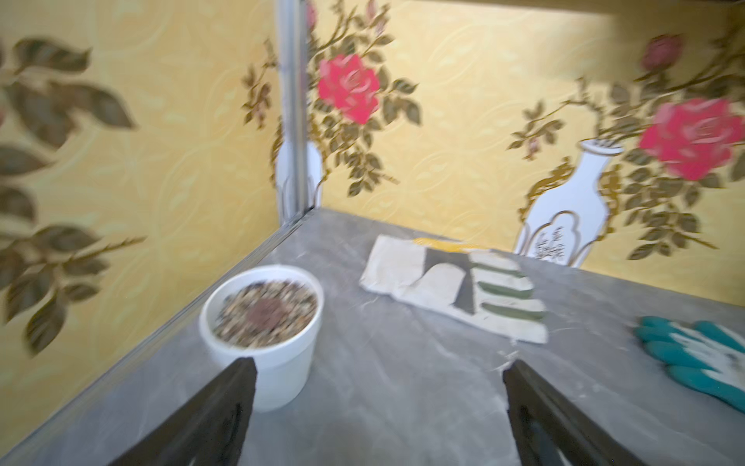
Query: Where's the white gravel pot seen at x=283, y=360 relative to the claw, left or right?
Result: left
Query: How far to go forward till I'm level with the white gravel pot seen at x=283, y=360 (cm)?
Result: 6.8
